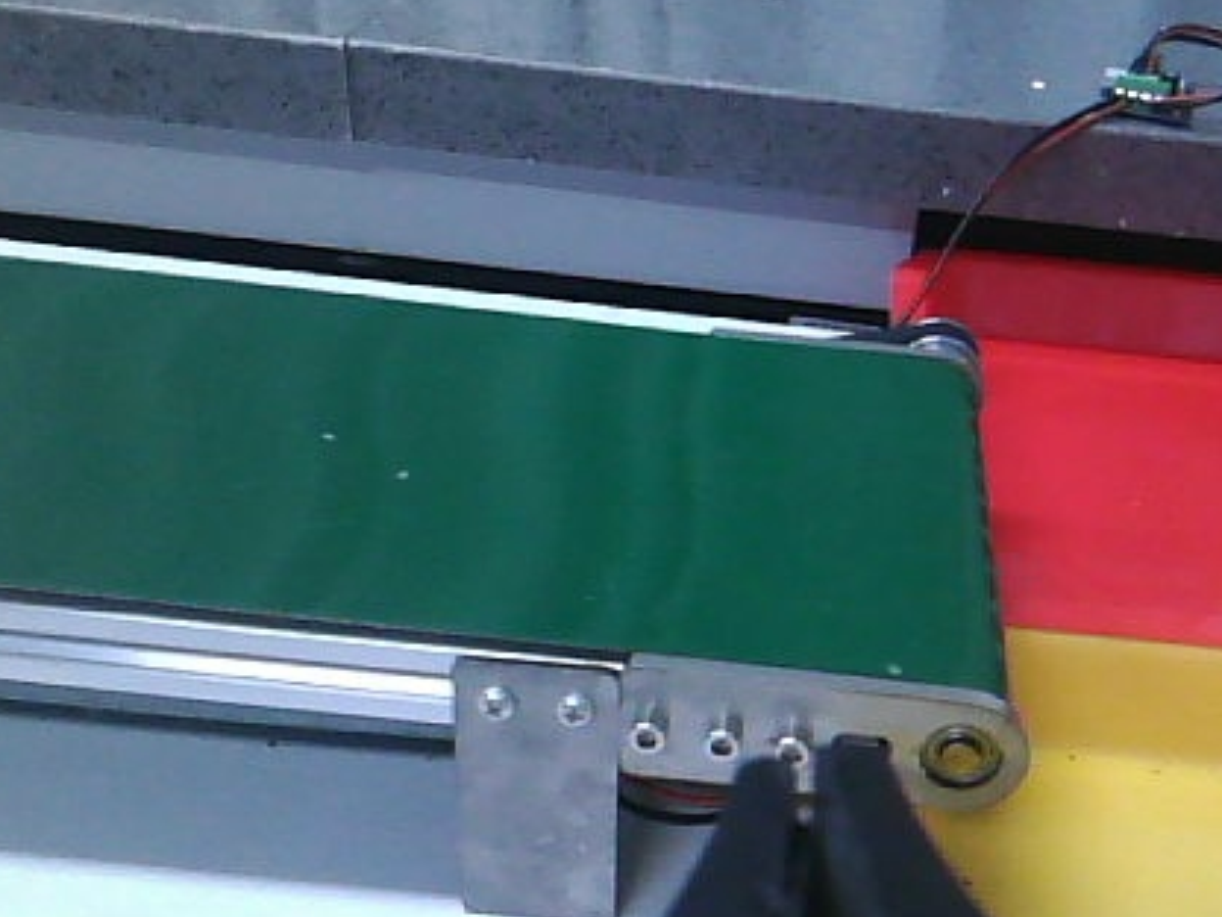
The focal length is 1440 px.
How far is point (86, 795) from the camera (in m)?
0.339
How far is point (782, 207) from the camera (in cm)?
57.6
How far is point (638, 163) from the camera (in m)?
0.558
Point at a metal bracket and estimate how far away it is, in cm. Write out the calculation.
Position in the image: (536, 724)
Opposite edges: (459, 789), (615, 789)
Apparent span = 615 - 459 = 156 px
Physical span ≈ 3.3 cm
Distance = focal length * physical span / apparent span = 1440 * 3.3 / 156 = 30.5 cm
